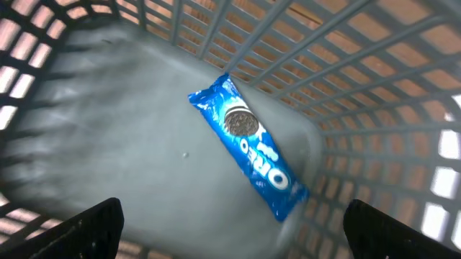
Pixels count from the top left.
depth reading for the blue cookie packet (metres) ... 0.284
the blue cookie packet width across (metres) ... 0.058
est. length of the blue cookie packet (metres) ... 0.191
